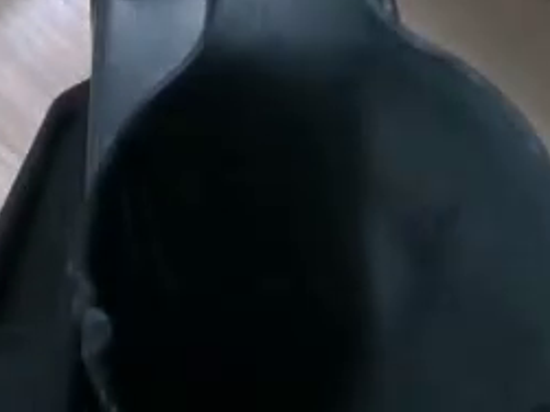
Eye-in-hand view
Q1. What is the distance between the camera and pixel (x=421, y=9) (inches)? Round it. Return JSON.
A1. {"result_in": 12}

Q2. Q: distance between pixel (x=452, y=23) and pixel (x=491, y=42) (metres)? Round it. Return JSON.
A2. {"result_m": 0.02}

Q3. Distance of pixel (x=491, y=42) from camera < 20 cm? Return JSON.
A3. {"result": false}

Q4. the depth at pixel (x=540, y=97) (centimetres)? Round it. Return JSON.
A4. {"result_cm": 30}

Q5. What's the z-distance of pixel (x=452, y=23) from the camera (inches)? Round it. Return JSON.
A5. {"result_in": 12}

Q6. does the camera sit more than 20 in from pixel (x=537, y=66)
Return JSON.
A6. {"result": false}

